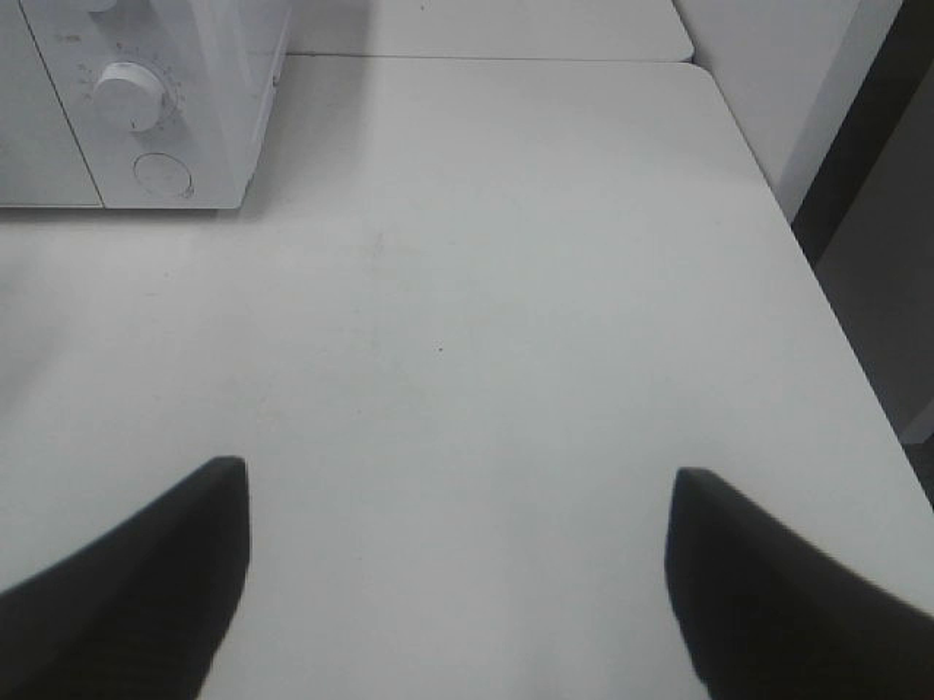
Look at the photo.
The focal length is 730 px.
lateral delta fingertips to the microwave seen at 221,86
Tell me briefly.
About 0.142 m to the left.

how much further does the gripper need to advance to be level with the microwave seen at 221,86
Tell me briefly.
The microwave seen at 221,86: 0.370 m.

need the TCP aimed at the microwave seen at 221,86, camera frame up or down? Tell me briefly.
Up in the wrist-cam view.

